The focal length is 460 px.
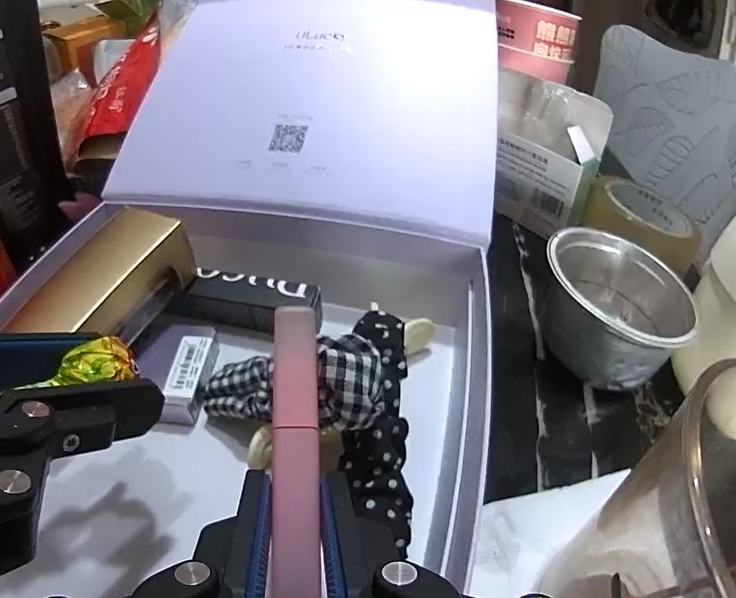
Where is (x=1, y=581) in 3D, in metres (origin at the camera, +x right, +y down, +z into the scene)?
(-0.150, 0.114, 0.115)

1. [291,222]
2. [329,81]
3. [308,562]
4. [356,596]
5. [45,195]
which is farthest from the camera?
[45,195]

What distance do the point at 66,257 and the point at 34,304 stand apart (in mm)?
56

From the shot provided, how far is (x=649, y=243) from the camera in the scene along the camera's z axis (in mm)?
290

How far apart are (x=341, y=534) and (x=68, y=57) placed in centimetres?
52.3

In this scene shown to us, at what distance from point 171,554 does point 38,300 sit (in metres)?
0.129

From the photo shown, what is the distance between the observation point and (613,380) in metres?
0.213

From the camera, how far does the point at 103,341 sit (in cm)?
12.8

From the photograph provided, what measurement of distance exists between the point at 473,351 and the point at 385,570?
124 mm

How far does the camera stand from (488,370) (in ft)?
0.517

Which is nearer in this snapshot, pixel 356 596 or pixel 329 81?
pixel 356 596

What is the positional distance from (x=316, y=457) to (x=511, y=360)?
0.514 ft

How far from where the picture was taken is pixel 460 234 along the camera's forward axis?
21.9 cm

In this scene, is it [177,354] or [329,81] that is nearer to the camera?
[177,354]

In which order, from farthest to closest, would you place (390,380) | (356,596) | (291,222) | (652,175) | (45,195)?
(652,175) → (45,195) → (291,222) → (390,380) → (356,596)

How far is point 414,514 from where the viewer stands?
6.58 inches

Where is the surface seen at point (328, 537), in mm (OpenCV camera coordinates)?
(-7, 51, 88)

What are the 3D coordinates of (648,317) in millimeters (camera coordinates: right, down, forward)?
(177, 5, 247)

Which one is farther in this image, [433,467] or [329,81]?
[329,81]

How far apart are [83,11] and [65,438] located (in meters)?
0.542

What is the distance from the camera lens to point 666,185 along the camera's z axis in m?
0.466

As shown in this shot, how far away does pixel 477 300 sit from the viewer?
20.4cm

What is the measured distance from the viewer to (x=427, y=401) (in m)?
0.211
